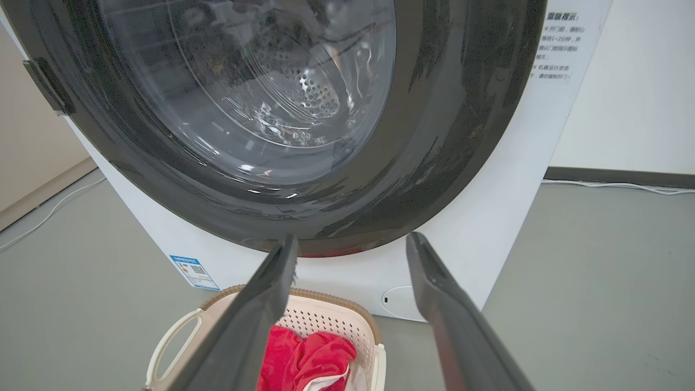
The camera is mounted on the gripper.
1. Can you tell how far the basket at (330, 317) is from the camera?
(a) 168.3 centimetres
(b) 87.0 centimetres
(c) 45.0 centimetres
(c) 45.0 centimetres
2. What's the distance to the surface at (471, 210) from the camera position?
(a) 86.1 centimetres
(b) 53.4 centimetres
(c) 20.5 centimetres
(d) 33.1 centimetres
(d) 33.1 centimetres
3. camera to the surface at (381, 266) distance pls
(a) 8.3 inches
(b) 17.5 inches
(b) 17.5 inches
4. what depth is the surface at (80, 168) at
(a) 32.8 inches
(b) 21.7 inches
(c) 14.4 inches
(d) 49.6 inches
(d) 49.6 inches
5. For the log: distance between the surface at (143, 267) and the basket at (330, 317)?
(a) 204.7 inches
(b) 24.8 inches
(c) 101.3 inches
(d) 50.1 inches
(b) 24.8 inches
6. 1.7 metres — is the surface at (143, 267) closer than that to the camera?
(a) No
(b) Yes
(b) Yes
